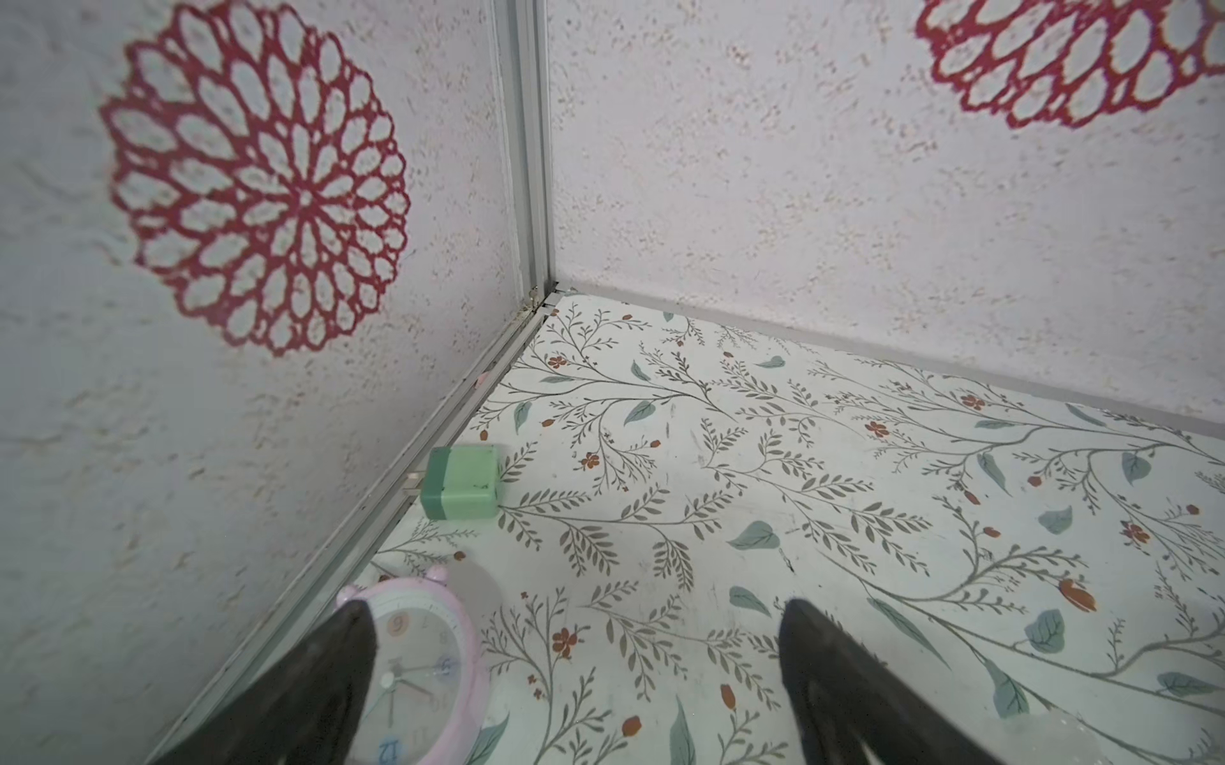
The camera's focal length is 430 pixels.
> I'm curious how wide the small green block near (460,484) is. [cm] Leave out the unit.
5.0
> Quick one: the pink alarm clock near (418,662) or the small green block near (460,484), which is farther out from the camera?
small green block
